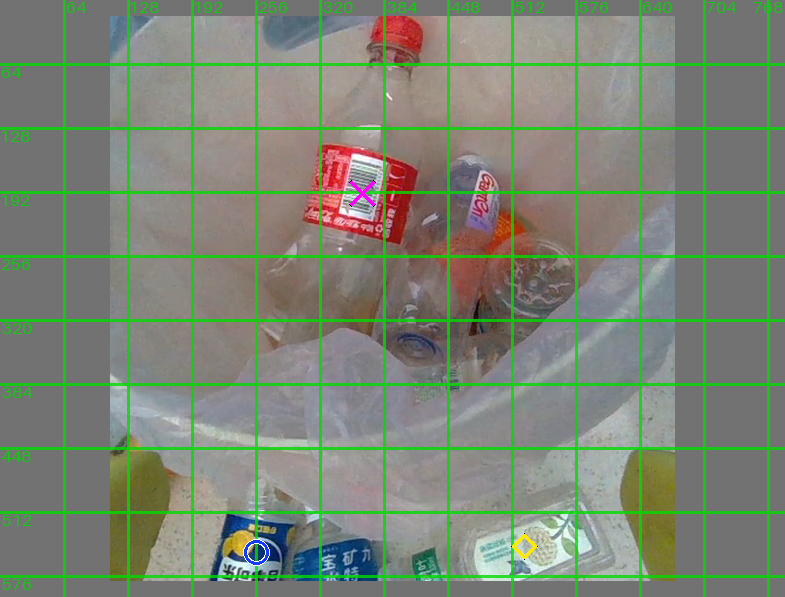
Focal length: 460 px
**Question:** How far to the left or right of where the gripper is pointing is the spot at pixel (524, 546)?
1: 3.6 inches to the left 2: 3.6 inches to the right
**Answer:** 2: 3.6 inches to the right

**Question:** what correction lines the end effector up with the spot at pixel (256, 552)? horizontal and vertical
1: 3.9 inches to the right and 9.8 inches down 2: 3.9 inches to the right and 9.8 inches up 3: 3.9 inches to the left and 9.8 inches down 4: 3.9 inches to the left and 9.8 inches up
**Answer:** 3: 3.9 inches to the left and 9.8 inches down

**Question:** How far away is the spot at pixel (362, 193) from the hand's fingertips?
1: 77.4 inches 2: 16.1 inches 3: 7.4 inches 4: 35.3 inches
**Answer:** 3: 7.4 inches

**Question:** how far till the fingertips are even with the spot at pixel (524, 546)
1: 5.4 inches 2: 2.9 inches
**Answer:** 1: 5.4 inches

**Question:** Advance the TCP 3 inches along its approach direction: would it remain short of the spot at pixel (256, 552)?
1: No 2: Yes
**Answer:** 2: Yes

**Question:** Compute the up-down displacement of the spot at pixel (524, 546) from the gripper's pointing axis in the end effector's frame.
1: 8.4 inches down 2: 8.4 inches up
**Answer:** 1: 8.4 inches down

